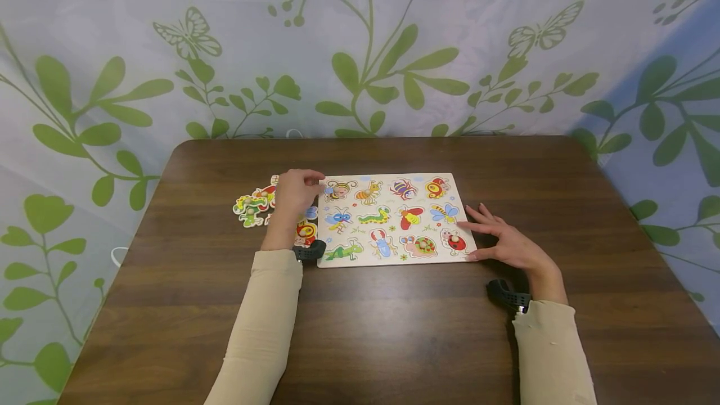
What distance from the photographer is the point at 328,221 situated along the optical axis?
0.53 metres

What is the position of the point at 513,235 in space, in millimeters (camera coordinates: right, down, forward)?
(265, 59, 443)

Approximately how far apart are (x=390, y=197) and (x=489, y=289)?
25.9 centimetres

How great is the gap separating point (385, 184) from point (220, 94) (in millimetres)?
408

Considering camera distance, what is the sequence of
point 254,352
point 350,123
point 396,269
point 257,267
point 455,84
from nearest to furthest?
point 254,352 < point 257,267 < point 396,269 < point 455,84 < point 350,123

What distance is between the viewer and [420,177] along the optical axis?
591 mm

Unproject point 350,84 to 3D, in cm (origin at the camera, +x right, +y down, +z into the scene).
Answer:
(-1.1, -26.5, 53.0)

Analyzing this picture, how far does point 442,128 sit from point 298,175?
39.0 centimetres

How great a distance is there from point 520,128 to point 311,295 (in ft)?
2.17

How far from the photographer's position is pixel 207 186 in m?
0.57

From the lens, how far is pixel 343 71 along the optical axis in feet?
1.66

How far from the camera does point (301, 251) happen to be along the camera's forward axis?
443mm

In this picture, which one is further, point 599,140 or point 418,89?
point 599,140

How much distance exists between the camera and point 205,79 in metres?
0.53

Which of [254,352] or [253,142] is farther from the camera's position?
[253,142]

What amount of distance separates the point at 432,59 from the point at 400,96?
0.10m

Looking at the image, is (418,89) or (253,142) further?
(253,142)

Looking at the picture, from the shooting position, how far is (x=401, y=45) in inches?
18.27

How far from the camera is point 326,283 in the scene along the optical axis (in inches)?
17.99

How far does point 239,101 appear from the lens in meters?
0.57

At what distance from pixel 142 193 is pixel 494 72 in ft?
2.57

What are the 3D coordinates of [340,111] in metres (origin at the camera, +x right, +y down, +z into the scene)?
(-0.033, -0.229, 0.590)

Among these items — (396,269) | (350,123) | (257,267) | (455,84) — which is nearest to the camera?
(257,267)
